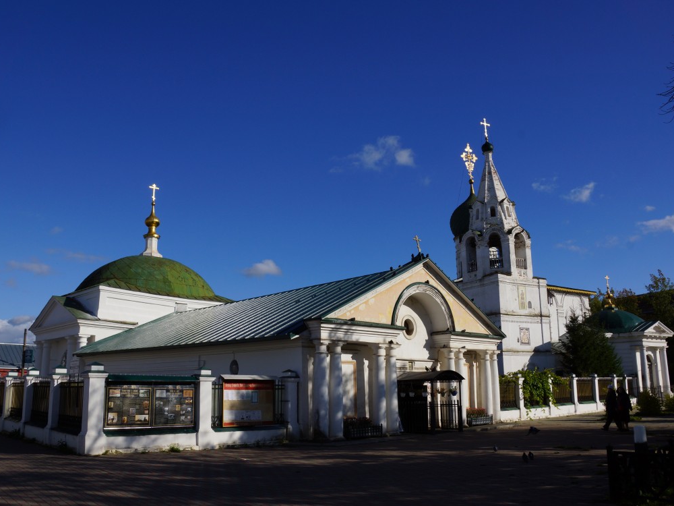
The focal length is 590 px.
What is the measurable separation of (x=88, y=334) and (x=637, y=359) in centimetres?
3408

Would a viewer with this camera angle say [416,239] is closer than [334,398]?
No

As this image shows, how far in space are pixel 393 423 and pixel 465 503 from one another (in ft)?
36.0

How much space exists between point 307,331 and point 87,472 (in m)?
7.93

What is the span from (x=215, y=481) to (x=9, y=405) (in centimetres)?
1418

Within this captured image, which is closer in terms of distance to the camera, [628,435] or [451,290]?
[628,435]

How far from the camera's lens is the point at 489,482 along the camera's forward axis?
1077 centimetres

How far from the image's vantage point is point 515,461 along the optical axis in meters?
13.4

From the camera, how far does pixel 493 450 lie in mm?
15403

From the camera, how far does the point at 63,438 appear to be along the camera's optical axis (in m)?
15.6

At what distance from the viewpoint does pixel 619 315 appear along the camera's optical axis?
41.4m

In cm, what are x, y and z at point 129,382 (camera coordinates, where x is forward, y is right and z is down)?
(1522, -535, 332)

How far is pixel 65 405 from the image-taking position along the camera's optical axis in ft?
54.4

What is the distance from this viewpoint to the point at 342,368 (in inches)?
770

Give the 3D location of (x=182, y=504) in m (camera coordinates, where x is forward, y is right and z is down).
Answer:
(8.81, -2.29, 3.74)

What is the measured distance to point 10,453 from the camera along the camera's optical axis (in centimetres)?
1496

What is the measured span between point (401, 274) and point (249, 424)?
7.49 m

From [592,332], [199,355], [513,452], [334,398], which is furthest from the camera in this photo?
[592,332]

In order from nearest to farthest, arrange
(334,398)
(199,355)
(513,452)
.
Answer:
(513,452)
(334,398)
(199,355)

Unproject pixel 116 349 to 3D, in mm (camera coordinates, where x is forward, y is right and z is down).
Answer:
(26098, -9708, 4271)

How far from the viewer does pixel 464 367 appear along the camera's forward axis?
2407 centimetres

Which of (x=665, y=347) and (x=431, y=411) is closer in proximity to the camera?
(x=431, y=411)

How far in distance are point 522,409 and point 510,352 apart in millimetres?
21147
